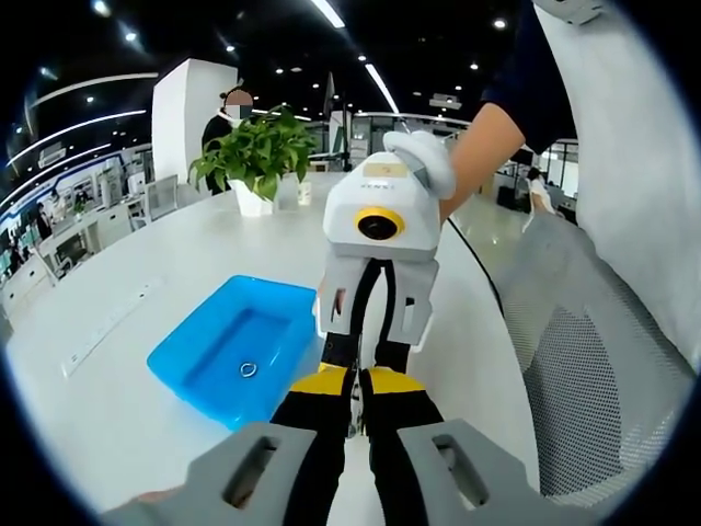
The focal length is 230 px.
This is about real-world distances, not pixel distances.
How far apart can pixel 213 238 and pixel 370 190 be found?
0.553 meters

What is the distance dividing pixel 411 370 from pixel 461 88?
17.986ft

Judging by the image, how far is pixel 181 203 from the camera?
221.4 cm

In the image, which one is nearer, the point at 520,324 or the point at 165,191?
the point at 520,324

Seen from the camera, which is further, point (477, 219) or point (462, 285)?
point (477, 219)

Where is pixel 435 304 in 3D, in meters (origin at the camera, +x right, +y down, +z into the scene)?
(0.113, 0.056, 0.311)

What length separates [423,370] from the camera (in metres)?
0.213

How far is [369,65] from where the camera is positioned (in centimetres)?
288.3

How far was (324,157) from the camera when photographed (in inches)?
72.52

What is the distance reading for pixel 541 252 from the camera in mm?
273

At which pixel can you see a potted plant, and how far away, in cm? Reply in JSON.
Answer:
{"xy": [257, 159], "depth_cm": 53.6}

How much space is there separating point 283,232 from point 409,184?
477mm

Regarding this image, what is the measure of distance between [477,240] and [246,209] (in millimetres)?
2770

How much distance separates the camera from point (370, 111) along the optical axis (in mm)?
5017

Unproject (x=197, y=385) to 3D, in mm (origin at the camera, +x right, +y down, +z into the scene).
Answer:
(-161, 124, 173)

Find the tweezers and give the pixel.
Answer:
(353, 404)

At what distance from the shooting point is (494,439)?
13.2cm

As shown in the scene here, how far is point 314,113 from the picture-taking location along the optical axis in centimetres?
446.4

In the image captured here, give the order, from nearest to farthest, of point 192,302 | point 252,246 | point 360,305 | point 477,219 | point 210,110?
point 360,305
point 192,302
point 252,246
point 210,110
point 477,219
